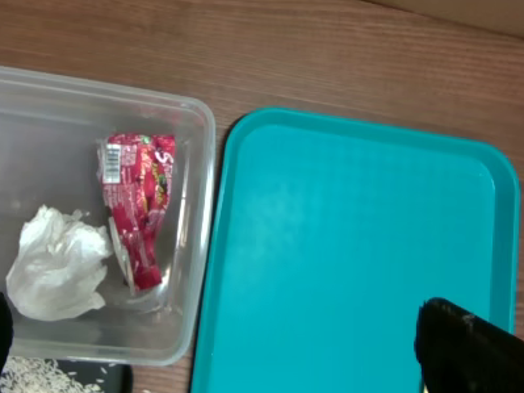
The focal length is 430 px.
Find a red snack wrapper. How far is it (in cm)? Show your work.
Position in the image: (137, 155)
Endpoints: (132, 283), (138, 134)
Span in pixels = √((138 − 132)² + (283 − 134)²) = 149 px
True span ≈ 12.5 cm
Depth = focal length × true span / span in pixels = 430 × 12.5 / 149 = 36.1 cm
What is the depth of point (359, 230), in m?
0.420
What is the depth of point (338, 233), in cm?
41.7
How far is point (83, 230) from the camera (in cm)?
34.7
